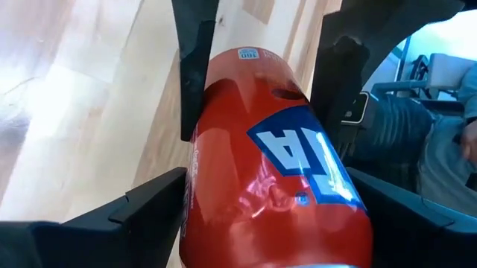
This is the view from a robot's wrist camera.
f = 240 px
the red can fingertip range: 46 mm
